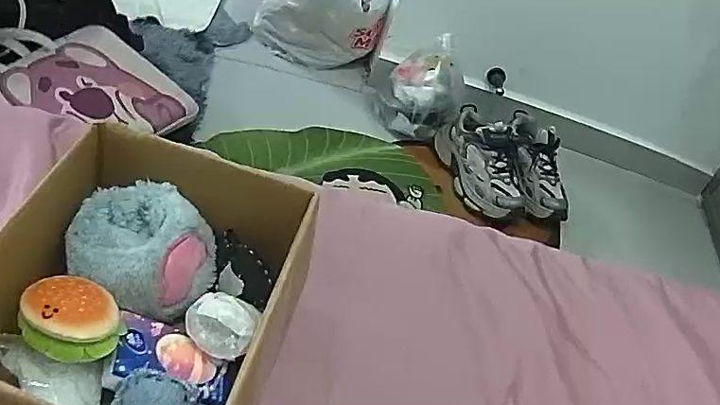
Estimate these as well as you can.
Moving the blue printed packet so it sits at the pink cartoon cushion at (89, 93): farther from the camera, or closer to the camera?
Answer:
Farther.
Down or up in the picture: which way must the pink cartoon cushion at (89, 93) go to end up at the small burger toy?
Answer:
Down.
Would a robot that picked up the pink cartoon cushion at (89, 93) and carried it to the small burger toy need to move it farther from the camera or closer to the camera?
Answer:
Closer.
Can you tell me if the grey-blue plush is too wide for a gripper that opens to 0.04m?
Answer:
Yes.
